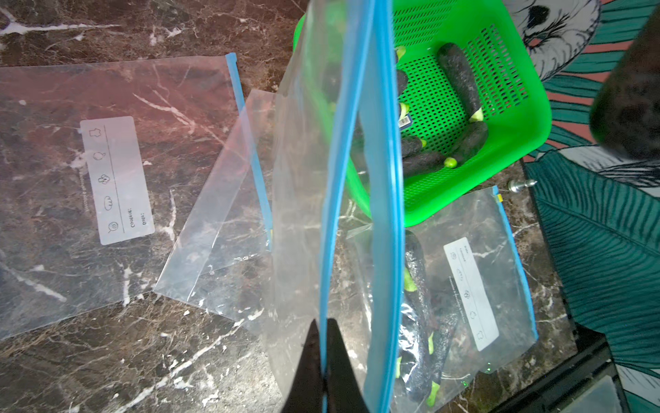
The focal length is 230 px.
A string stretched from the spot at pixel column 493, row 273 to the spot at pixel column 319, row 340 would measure 44.7 centimeters.
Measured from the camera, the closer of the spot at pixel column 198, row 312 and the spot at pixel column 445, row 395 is the spot at pixel column 198, row 312.
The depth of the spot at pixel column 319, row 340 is 8.0 centimeters.
